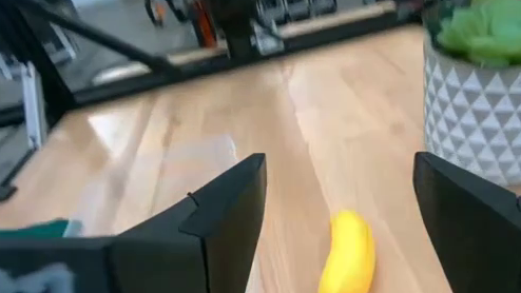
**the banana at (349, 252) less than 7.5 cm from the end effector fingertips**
No.

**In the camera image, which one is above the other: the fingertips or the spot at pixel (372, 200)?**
The fingertips.

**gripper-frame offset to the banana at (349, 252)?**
2.3 cm right, then 14.1 cm down, then 11.1 cm forward.

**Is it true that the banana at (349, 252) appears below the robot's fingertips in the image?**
Yes.

